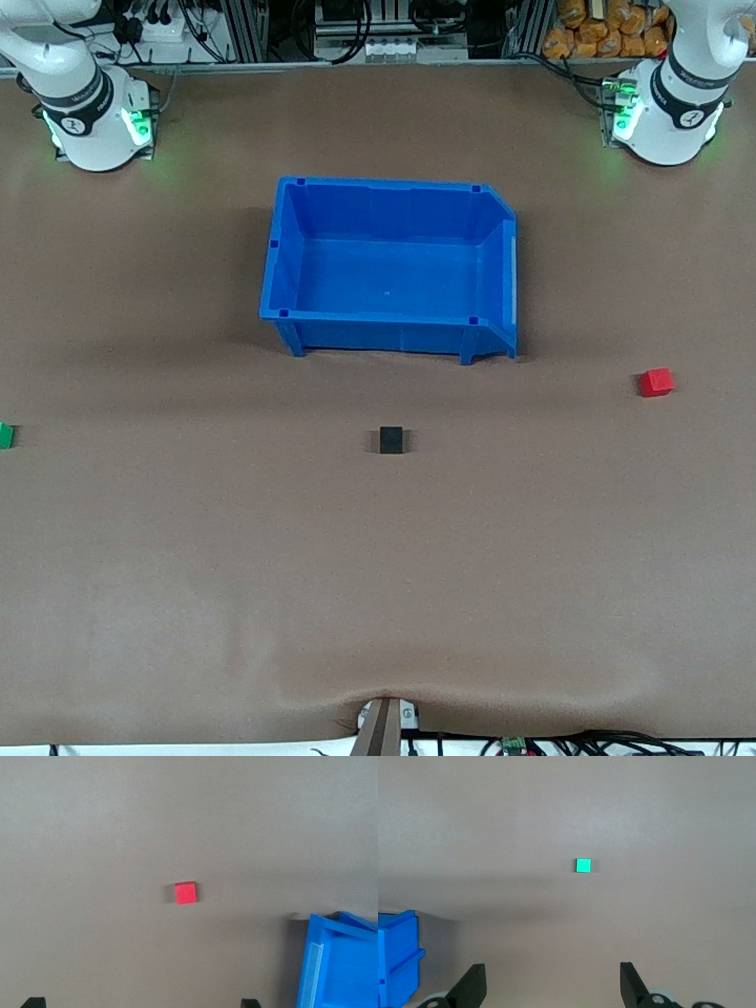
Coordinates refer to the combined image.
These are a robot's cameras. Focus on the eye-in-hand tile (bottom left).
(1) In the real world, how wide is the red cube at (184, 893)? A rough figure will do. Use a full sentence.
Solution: Width-wise, the red cube at (184, 893) comes in at 4 cm.
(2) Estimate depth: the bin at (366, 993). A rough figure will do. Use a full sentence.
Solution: The z-distance from the camera to the bin at (366, 993) is 65 cm.
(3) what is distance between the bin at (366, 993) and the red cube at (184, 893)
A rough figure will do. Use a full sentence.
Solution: Measured point to point, the bin at (366, 993) and the red cube at (184, 893) are 41 cm apart.
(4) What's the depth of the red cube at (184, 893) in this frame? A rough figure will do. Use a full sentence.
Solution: Seen from the camera, the red cube at (184, 893) lies at a depth of 61 cm.
